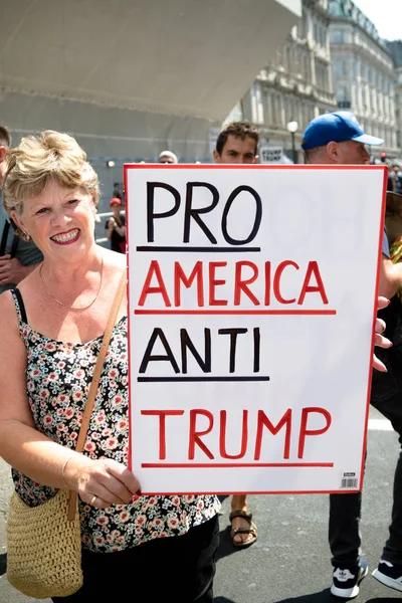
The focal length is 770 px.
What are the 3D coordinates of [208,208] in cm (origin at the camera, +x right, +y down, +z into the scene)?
(2, -21, 175)

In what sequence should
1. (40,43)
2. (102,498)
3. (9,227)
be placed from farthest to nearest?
(40,43)
(9,227)
(102,498)

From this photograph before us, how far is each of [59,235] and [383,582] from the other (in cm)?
226

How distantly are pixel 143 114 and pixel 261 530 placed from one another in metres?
15.3

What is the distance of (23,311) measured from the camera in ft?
6.77

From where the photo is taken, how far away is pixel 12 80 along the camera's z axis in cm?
1262

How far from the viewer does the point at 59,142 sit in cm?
209

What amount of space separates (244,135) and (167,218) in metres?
3.32

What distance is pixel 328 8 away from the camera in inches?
3007

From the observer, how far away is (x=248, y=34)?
65.0 ft

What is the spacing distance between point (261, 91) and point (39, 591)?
52450mm

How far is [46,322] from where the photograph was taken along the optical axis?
6.77ft

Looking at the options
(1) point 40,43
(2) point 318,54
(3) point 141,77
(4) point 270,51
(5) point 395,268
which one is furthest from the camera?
(2) point 318,54

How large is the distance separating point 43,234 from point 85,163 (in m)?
0.25

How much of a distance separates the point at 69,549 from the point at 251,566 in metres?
1.93

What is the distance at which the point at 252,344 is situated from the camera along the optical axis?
1820 millimetres

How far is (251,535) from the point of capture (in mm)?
3955

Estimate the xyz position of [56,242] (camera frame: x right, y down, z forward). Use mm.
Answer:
(-383, -156, 2045)

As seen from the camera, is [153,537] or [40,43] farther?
[40,43]

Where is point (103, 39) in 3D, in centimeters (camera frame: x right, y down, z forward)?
(-184, -492, 1447)

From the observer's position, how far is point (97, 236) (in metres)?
16.4

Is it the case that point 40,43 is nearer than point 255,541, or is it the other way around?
point 255,541

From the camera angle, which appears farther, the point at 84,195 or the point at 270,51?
the point at 270,51
